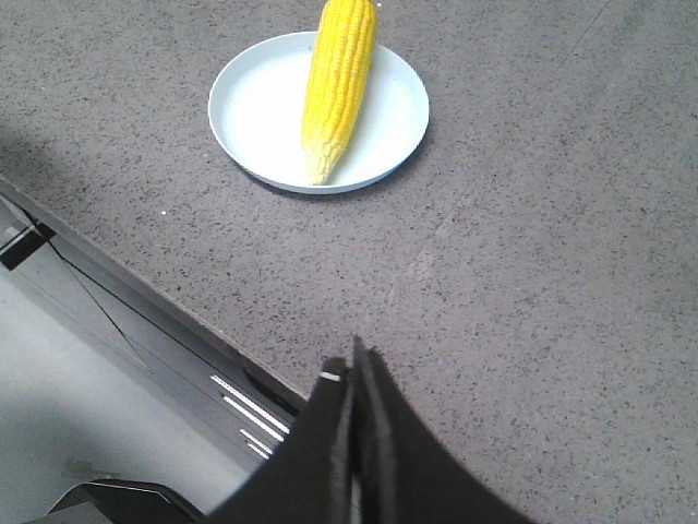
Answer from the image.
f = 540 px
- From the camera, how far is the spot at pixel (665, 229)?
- ~41.8cm
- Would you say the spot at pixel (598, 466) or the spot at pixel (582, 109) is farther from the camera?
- the spot at pixel (582, 109)
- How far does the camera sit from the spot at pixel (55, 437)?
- ~109.3cm
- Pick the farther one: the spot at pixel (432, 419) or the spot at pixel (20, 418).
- the spot at pixel (20, 418)
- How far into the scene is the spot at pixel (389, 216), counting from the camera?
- ~41.6cm
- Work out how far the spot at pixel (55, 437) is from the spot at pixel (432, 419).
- ~102.9cm
